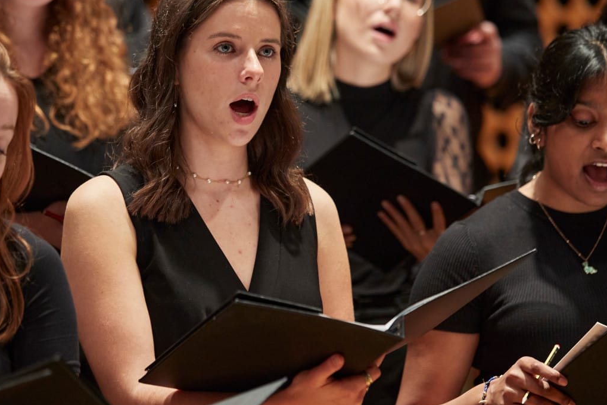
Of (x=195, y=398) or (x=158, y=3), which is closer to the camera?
(x=195, y=398)

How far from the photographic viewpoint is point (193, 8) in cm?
400

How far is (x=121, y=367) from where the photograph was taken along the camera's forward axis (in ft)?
12.0

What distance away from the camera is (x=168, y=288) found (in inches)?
151

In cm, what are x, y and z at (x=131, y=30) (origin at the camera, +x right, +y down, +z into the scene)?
(-46, -46, 618)

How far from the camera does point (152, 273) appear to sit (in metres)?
3.85

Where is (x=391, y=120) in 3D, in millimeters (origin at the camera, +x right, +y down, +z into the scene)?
(223, -209, 5876)

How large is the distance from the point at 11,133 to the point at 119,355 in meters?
0.39

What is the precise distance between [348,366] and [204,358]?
0.25 meters

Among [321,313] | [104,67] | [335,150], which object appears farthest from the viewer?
[104,67]

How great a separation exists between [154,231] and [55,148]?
136 centimetres

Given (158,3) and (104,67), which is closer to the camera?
(158,3)

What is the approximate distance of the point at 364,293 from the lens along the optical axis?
5.34 metres

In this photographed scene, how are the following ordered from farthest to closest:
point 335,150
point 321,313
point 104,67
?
point 104,67
point 335,150
point 321,313

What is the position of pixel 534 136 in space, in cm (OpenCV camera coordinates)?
(45, -13, 458)

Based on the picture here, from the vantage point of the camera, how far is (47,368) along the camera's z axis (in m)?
2.74

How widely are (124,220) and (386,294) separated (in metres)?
1.62

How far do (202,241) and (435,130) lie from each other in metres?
2.01

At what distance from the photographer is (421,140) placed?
584cm

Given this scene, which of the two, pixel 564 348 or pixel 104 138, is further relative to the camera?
pixel 104 138

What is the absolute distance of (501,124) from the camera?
7.99 metres

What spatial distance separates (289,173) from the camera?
4.22m

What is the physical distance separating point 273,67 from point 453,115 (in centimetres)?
194
